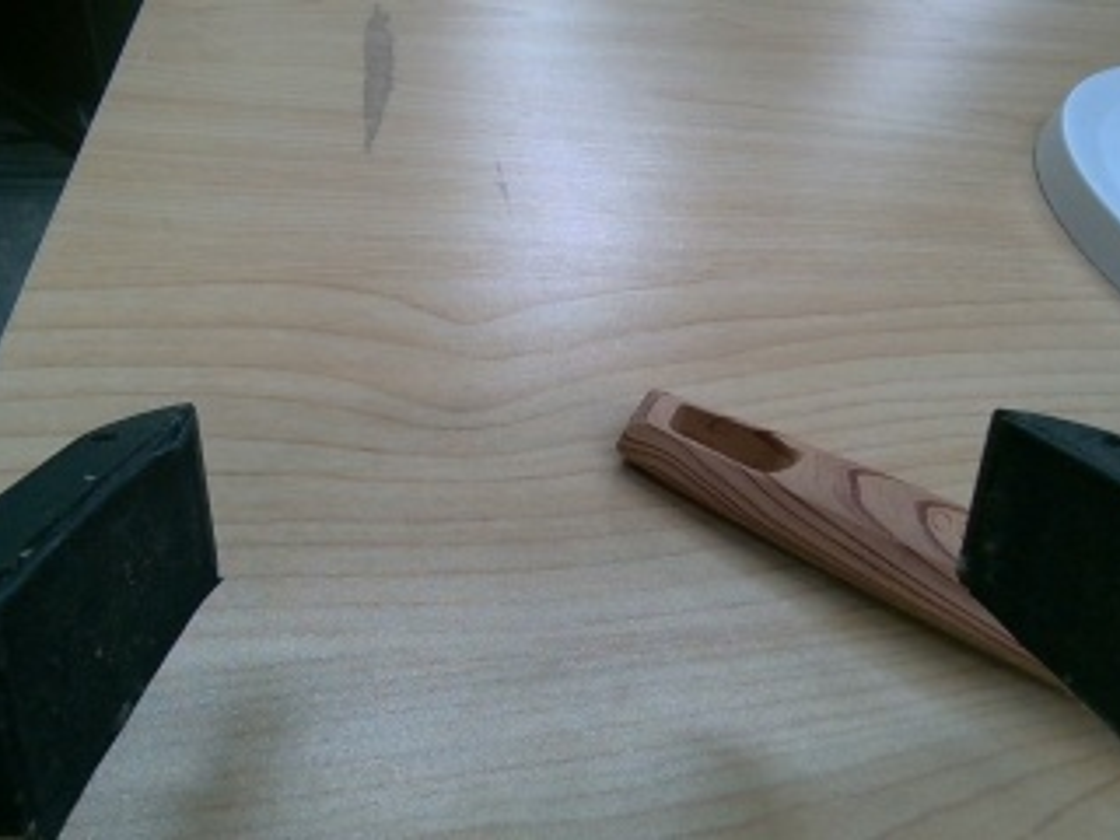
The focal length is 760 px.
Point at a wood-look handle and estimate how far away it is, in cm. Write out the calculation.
Location: (855, 519)
Edge pixels: (837, 571), (884, 477)
Span in the image = √((884 - 837)² + (571 - 477)²) = 105 px
Real span ≈ 1.8 cm
Depth = focal length · real span / span in the image = 760 · 1.8 / 105 = 13.0 cm
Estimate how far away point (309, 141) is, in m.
0.203
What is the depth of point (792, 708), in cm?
11.8
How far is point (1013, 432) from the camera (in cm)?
7.7
